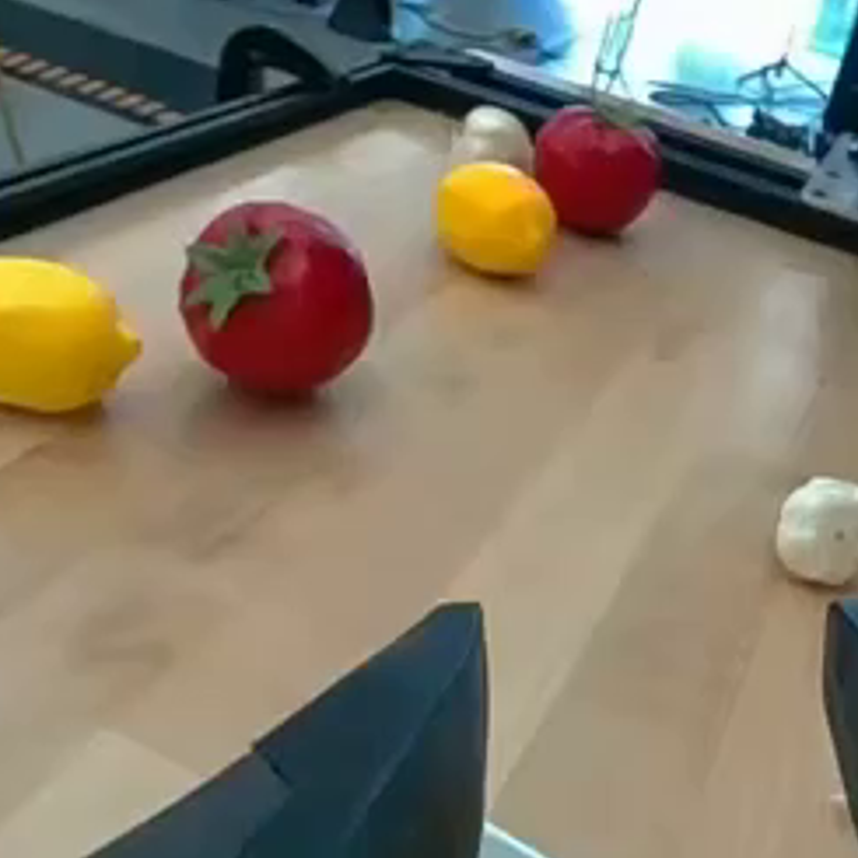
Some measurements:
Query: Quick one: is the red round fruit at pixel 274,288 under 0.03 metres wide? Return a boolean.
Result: False
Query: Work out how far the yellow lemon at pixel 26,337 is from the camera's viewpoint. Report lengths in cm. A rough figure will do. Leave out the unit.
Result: 36
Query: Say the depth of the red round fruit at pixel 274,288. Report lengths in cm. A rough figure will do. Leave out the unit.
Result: 38
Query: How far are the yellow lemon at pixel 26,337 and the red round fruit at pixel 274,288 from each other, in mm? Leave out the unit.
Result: 80
